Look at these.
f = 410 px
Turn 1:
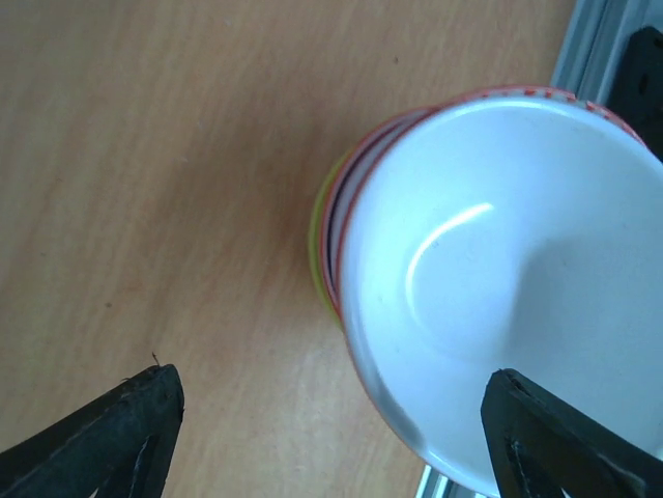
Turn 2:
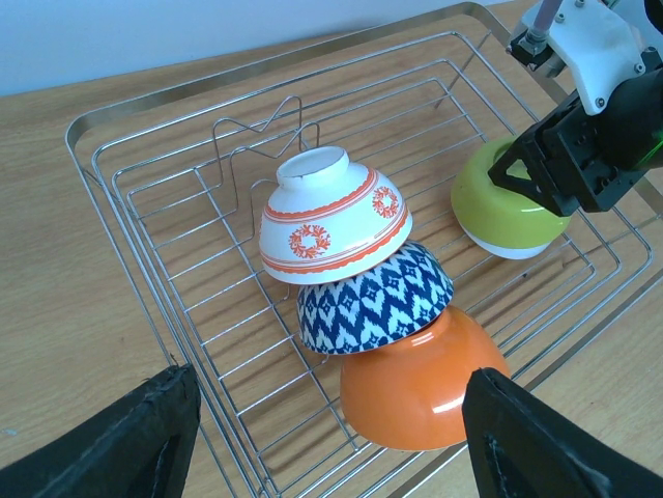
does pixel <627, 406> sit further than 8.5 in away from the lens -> yep
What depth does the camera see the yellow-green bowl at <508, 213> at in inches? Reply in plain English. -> 13.2 in.
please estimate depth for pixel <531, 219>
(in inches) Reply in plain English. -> 13.2 in, roughly.
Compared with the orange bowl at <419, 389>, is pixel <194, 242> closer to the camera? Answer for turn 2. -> nope
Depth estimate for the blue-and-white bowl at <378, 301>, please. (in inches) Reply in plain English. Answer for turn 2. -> Its depth is about 9.6 in.
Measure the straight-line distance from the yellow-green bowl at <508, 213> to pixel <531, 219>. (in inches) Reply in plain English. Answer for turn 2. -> Around 0.8 in, point to point.
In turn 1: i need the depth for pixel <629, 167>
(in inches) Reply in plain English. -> 5.2 in, roughly.
